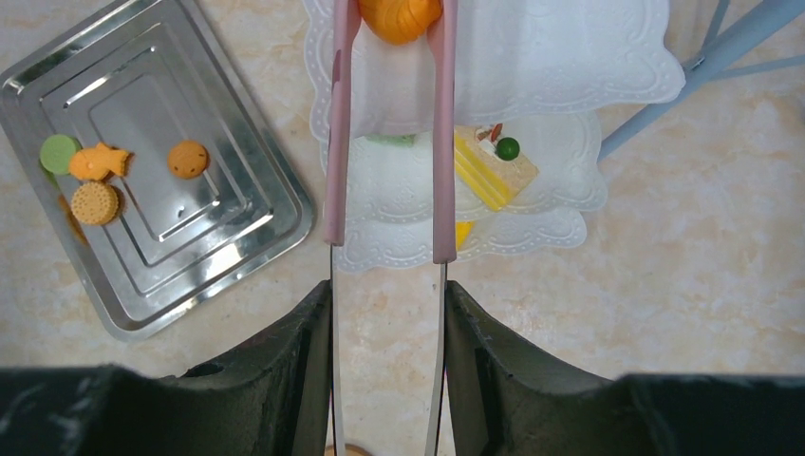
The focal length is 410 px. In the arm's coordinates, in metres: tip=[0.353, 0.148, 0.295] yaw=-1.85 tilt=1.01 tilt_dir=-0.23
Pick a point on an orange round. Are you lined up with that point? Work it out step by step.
Orange round: at (188, 157)
Going straight down, the gripper lands at: (417, 288)
Gap right in the picture ~ -0.248 m
Gap up in the picture ~ 0.139 m
Picture right, in the arm's axes = (cos(yaw), sin(yaw)) = (cos(-1.85), sin(-1.85)) = (-0.276, -0.961)
Picture up, in the arm's axes = (-sin(yaw), cos(yaw)) = (0.961, -0.276)
Move = gap right * picture right + gap up * picture up = -0.248 * (-0.276, -0.961) + 0.139 * (0.961, -0.276) = (0.202, 0.200) m
Target = tip + move = (0.353, 0.148) + (0.202, 0.200) = (0.555, 0.348) m
Distance to move = sqrt(0.202**2 + 0.200**2) = 0.284 m
Lined up (within 0.02 m)? 0.284 >= 0.02, so no
